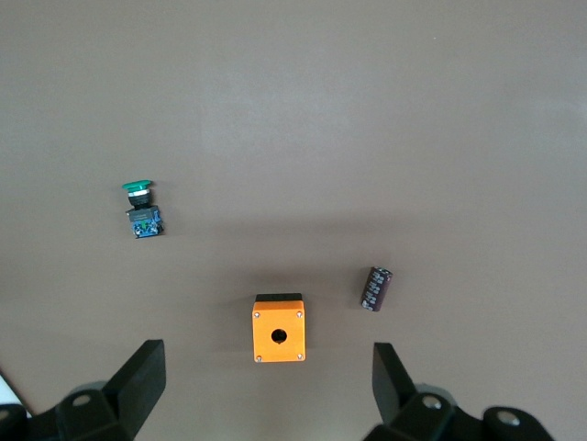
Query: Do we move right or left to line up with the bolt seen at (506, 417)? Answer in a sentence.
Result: The bolt seen at (506, 417) is positioned to the gripper's right.
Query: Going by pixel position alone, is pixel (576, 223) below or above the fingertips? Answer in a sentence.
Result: In the camera image, pixel (576, 223) is above the fingertips.
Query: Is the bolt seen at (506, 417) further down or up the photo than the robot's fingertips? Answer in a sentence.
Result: The bolt seen at (506, 417) is further down in the photo.
